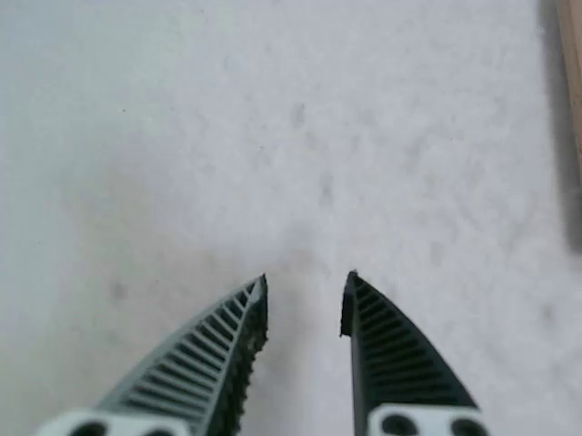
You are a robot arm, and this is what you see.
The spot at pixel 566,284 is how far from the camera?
13.4 cm

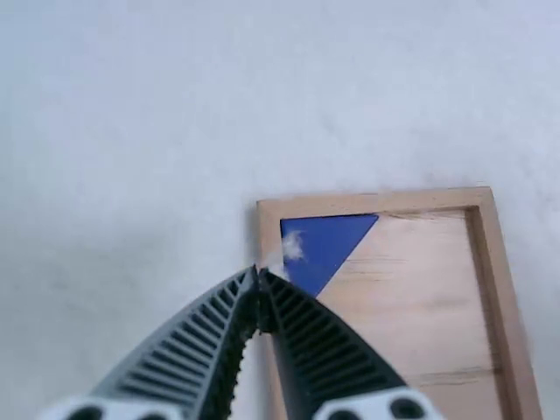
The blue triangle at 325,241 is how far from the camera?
16.9 cm

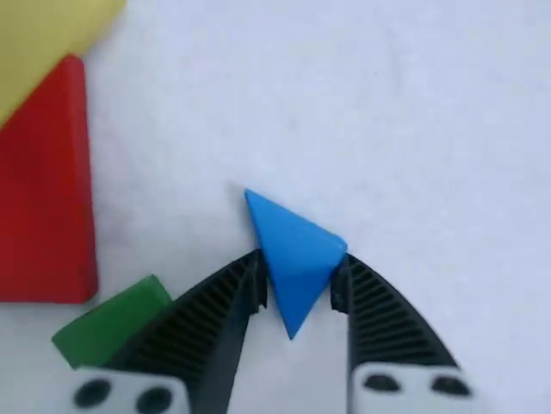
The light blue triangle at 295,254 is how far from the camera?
11.1 cm

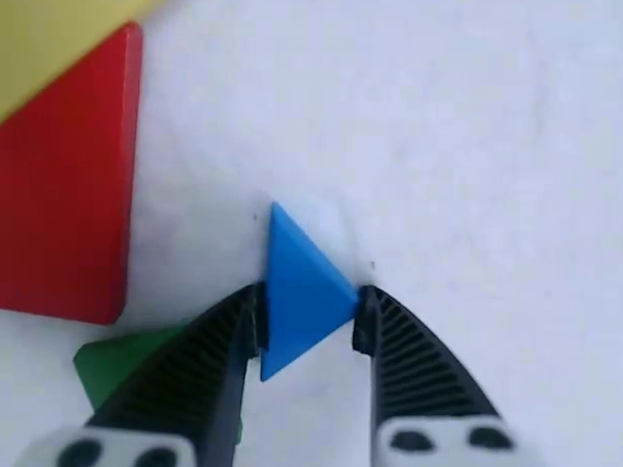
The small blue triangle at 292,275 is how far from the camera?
10.6 cm

